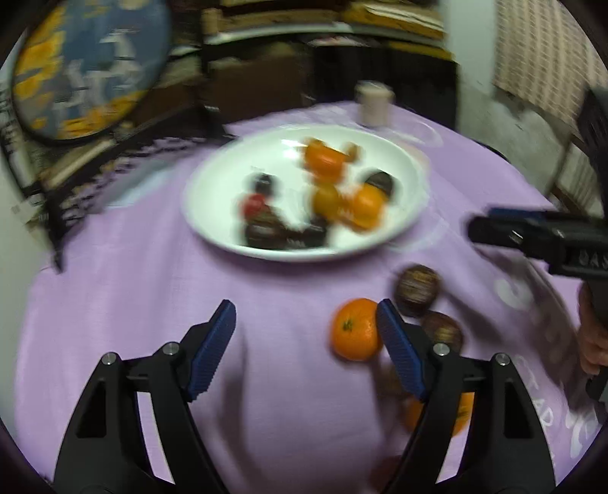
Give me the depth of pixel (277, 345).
Along the camera's viewing axis, pixel (277, 345) is 14.4 centimetres out.
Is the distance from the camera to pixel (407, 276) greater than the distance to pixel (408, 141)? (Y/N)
N
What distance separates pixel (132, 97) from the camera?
The image puts pixel (132, 97) at a depth of 24.1 centimetres.
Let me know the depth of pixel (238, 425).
From the viewpoint of this photo, pixel (238, 425) is 10.5 centimetres away.
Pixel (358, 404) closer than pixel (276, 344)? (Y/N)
Y
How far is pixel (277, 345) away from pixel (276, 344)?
Going straight from pixel (277, 345) to pixel (276, 344) covers 0.1 centimetres.
